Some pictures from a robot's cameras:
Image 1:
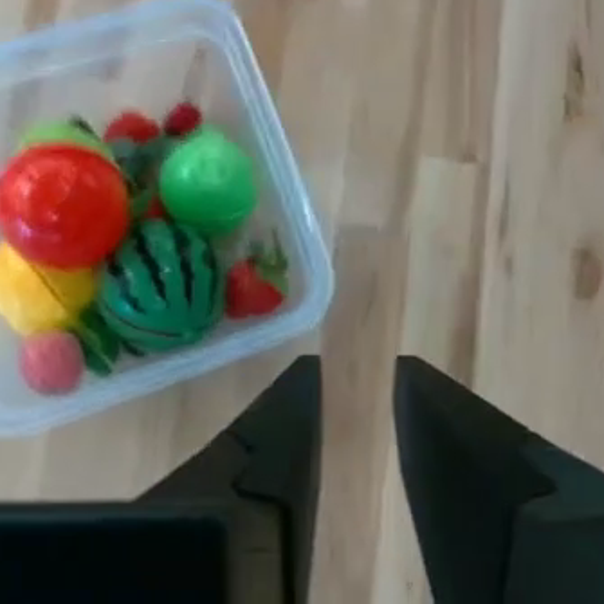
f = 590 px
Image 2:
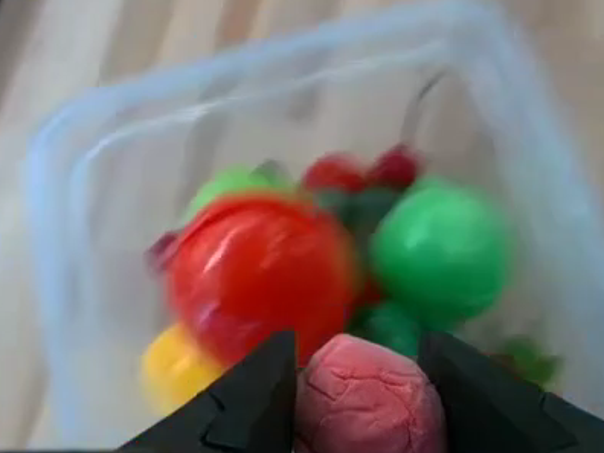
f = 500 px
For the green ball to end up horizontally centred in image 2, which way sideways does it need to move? left
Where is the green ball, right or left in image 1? left
